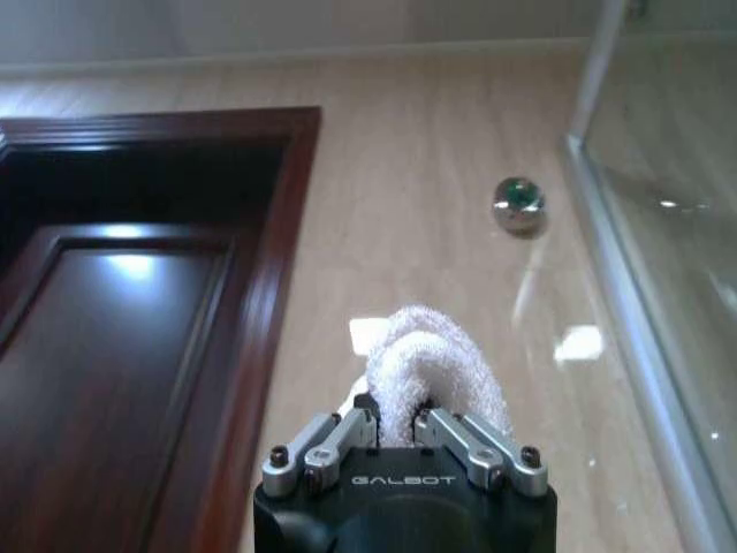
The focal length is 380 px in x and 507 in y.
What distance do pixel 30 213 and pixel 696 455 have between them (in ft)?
4.377

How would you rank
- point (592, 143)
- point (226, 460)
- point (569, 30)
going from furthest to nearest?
point (569, 30) → point (592, 143) → point (226, 460)

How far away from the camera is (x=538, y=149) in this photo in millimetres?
785

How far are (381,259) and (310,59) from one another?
612mm

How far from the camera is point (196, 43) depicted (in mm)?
1037

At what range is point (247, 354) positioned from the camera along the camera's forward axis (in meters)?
0.555

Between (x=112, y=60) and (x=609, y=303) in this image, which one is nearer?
(x=609, y=303)

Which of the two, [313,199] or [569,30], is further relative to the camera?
[569,30]

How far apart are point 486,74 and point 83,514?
3.452 ft

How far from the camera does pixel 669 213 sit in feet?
1.754

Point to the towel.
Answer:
[428,366]

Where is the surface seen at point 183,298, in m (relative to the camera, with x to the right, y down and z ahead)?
(-0.393, 0.025, 0.763)

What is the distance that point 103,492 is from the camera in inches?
22.50

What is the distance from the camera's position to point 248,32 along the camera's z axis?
1.019 metres

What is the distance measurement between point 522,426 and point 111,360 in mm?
722

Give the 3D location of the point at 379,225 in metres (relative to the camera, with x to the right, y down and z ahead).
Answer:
(0.009, -0.080, 0.698)

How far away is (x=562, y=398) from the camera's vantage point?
0.502 meters

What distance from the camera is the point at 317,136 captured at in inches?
32.88
